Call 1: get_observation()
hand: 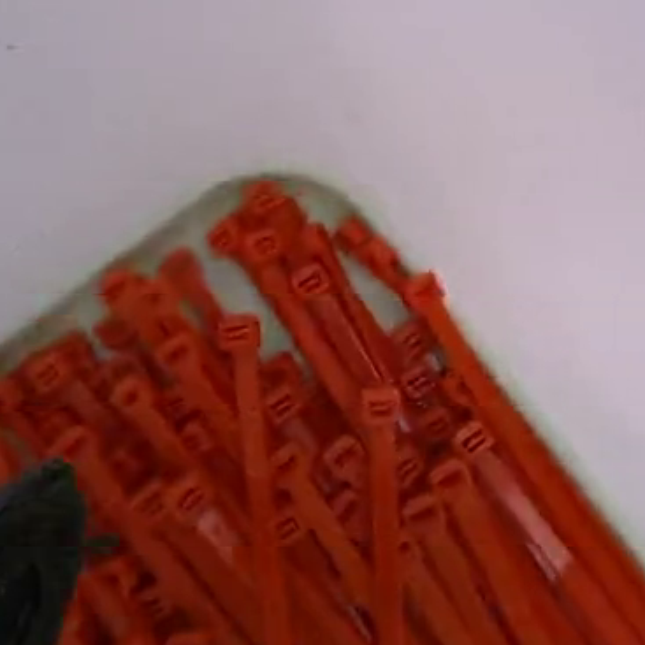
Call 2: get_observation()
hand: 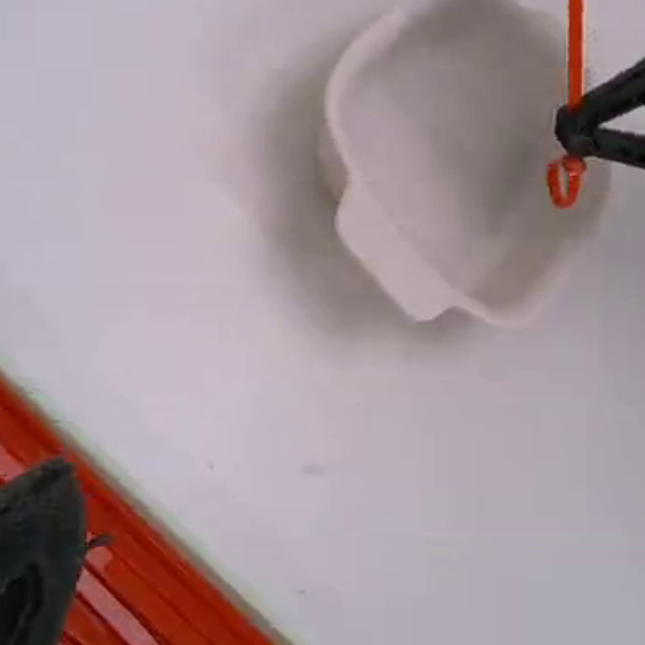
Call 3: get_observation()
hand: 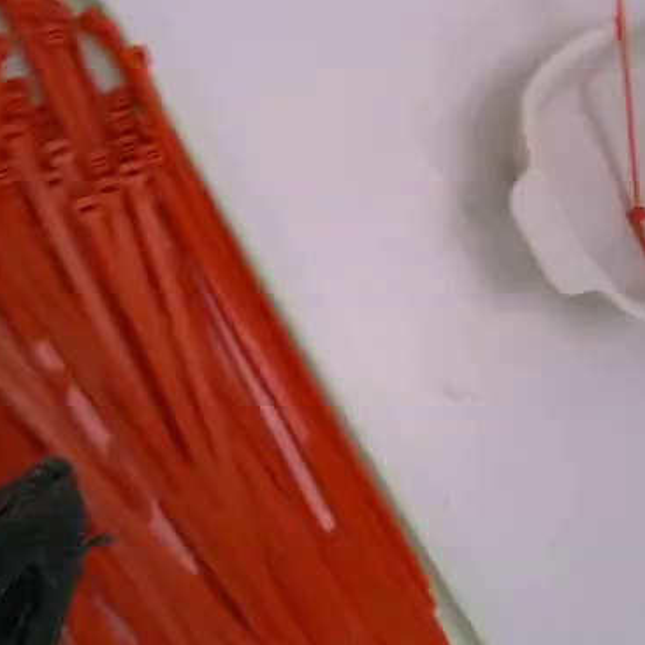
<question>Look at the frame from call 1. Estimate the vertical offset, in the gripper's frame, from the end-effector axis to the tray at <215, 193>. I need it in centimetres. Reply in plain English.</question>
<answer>To line the gripper up with the tray at <215, 193> in its own frame, it must move 0.4 centimeters up.</answer>
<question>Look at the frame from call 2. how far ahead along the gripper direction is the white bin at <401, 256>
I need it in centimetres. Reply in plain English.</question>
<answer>Projected onto the approach axis, the distance from the fingertips to the white bin at <401, 256> comes to 16.7 centimeters.</answer>
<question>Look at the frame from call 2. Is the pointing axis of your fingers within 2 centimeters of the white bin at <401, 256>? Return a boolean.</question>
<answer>false</answer>
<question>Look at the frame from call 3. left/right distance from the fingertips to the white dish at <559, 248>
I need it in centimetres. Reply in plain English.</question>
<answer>The lateral move that lines the hand up with the white dish at <559, 248> is 6.4 centimeters to the right.</answer>
